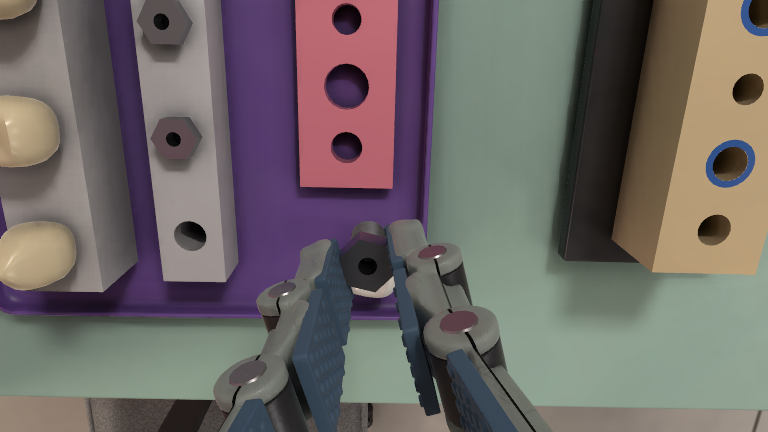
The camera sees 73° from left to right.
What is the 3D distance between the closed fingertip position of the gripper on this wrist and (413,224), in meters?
0.026

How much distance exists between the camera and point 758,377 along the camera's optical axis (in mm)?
323

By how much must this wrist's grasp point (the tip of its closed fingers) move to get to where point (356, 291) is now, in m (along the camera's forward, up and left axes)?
(0.104, -0.017, 0.009)

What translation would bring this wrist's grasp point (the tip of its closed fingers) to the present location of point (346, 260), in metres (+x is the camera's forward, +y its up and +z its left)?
(0.011, 0.007, 0.008)

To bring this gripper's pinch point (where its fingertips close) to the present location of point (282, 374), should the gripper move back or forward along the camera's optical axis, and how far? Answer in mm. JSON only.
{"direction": "back", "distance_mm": 59}

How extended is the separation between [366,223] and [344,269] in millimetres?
29

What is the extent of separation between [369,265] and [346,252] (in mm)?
14

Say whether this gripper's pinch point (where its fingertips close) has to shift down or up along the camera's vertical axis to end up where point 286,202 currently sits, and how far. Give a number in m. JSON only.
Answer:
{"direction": "up", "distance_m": 0.030}

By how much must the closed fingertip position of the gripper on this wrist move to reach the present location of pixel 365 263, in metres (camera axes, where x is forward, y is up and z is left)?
(0.023, 0.005, 0.002)

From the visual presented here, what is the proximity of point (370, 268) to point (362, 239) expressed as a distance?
0.046ft

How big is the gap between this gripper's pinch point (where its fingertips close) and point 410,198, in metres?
0.118

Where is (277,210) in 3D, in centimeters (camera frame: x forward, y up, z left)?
(28.1, 0.3, 5.8)

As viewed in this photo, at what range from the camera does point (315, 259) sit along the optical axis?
0.167 m

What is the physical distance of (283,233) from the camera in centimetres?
28.5

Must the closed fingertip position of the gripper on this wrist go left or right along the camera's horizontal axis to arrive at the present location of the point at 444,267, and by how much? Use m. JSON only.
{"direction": "right", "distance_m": 0.022}

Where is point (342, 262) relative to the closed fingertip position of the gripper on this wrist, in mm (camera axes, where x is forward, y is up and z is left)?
(12, 7, 9)

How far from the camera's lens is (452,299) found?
0.437 ft

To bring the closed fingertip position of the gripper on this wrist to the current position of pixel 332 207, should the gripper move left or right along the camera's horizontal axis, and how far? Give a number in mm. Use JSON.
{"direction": "left", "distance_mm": 23}

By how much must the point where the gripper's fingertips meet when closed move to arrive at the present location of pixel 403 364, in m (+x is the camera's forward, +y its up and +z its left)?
(0.148, -0.068, -0.017)

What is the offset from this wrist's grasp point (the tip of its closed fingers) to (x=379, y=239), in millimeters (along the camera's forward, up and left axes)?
(14, 14, -3)
